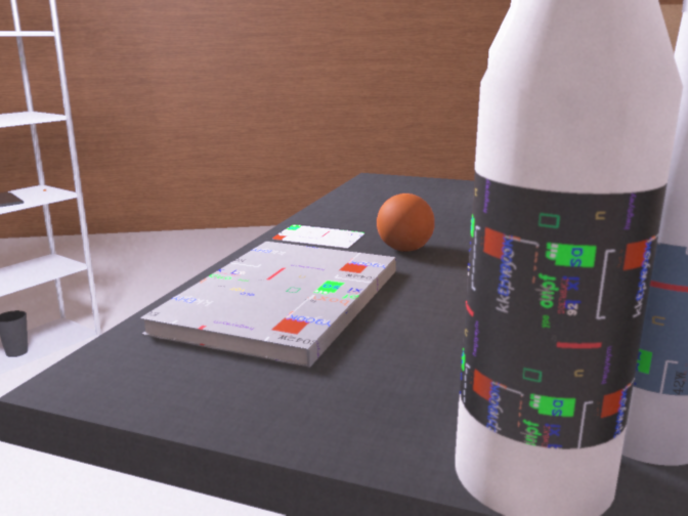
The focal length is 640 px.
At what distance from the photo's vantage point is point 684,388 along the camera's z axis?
1.015ft

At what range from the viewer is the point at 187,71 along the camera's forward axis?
2727 mm

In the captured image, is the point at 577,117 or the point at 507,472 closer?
the point at 577,117

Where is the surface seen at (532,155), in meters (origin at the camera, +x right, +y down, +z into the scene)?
(0.070, -0.038, 0.238)

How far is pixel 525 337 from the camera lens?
26.0cm

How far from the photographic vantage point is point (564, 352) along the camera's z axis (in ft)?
0.841

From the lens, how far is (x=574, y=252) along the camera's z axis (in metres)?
0.243

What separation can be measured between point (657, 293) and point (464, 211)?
493mm

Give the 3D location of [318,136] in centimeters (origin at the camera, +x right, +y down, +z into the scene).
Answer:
(-11.3, -54.9, 291.1)

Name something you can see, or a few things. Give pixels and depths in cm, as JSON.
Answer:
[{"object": "card", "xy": [318, 237], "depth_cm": 68.5}, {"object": "ball", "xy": [405, 222], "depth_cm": 60.8}, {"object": "book", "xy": [274, 302], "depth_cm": 48.6}]

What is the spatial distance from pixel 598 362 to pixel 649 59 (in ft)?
0.382

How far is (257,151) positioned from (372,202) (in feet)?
7.011

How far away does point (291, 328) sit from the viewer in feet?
1.455

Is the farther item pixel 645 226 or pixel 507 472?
pixel 507 472

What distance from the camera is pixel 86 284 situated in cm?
230.7

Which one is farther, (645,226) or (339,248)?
(339,248)

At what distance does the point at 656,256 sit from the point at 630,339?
0.055 m

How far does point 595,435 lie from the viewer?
0.270m
